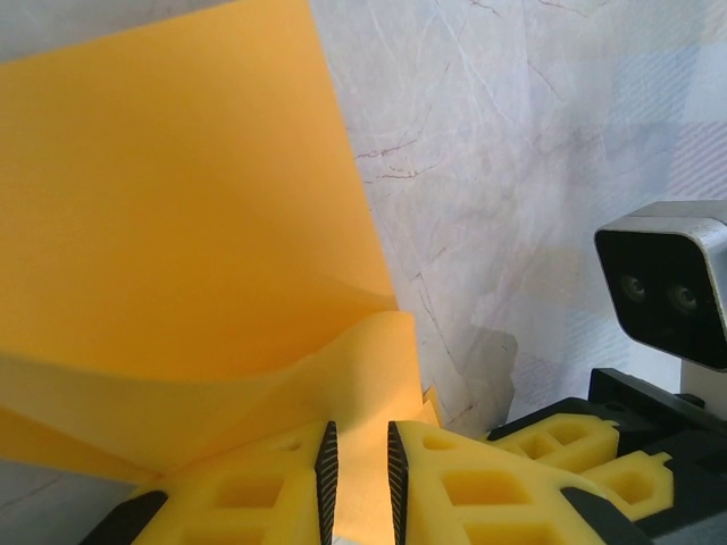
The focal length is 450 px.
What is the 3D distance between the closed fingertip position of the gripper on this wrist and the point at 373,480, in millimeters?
20

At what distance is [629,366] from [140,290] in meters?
0.319

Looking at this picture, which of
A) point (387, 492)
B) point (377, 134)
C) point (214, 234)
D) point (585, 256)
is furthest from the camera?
point (585, 256)

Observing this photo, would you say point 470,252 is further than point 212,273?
Yes

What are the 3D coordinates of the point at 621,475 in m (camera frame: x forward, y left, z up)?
(0.116, -0.070, -0.053)

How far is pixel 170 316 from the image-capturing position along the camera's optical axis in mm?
64

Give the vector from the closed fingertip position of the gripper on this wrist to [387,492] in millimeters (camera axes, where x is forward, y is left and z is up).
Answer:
(19, -7, -20)

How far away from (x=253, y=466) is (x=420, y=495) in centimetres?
2.6

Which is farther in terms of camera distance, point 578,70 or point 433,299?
point 578,70

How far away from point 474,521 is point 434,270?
0.063 metres

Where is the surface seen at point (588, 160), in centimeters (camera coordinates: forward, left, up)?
(16.6, -8.7, 4.3)

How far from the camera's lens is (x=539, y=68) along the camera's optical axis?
12.5cm

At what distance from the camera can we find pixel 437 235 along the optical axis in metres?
0.108

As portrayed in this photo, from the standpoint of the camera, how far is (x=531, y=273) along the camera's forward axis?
15.1cm

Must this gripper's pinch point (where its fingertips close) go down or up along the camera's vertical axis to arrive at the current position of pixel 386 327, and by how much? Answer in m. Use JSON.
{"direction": "up", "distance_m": 0.024}

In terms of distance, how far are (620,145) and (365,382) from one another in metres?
0.163

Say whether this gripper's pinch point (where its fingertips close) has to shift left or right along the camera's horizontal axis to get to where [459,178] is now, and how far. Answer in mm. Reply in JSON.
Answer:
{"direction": "right", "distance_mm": 24}

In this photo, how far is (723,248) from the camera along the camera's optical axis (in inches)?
4.34

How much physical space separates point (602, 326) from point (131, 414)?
227 mm

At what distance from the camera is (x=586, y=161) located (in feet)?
0.540

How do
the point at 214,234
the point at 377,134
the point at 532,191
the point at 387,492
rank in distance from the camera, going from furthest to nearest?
1. the point at 532,191
2. the point at 387,492
3. the point at 377,134
4. the point at 214,234

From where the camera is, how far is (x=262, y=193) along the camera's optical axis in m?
0.071

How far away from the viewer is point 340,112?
79 mm

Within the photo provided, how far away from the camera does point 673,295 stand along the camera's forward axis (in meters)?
0.126

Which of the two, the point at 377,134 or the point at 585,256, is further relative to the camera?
the point at 585,256

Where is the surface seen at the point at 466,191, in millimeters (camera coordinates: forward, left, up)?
(112, -28, 21)
